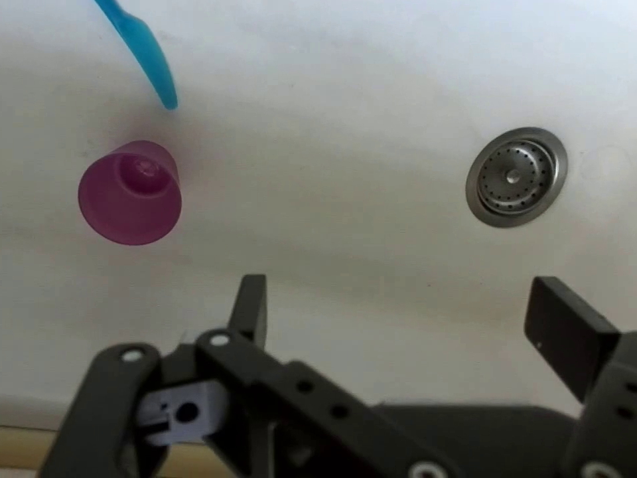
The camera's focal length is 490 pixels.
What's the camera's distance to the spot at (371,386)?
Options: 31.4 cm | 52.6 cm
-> 52.6 cm
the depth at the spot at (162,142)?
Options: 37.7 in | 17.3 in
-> 17.3 in
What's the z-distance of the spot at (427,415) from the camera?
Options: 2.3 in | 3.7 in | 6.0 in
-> 3.7 in
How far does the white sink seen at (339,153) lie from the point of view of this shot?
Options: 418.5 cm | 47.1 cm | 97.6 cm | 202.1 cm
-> 47.1 cm
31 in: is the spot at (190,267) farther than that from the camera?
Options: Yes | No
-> No
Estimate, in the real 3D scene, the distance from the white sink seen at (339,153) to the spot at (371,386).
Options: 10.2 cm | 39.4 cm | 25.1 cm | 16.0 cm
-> 25.1 cm
